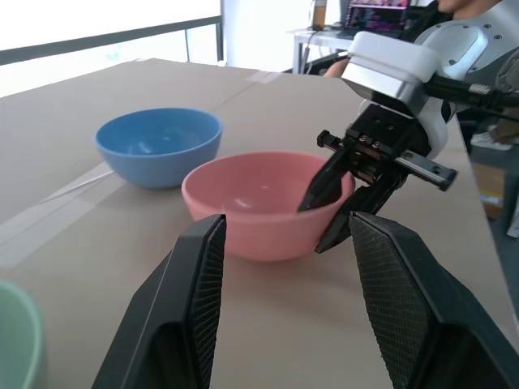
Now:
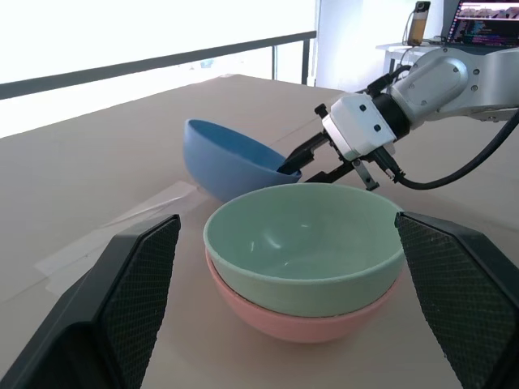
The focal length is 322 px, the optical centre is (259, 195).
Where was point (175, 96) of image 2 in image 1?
[90, 81]
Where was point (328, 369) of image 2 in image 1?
[273, 280]
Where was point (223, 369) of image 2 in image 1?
hidden
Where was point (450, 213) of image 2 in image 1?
hidden
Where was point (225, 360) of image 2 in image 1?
hidden
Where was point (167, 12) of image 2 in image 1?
out of view
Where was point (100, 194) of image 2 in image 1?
[29, 177]
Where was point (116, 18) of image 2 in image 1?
out of view
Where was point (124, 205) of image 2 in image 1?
[58, 183]
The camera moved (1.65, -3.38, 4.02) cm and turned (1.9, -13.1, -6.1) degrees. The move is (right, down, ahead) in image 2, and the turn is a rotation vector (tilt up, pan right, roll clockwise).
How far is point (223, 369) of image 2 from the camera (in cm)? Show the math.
Same point in image 1: hidden, so can't triangulate
Depth ≈ 21.2 cm
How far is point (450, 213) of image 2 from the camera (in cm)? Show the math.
Same point in image 1: hidden, so can't triangulate
Depth ≈ 34.8 cm
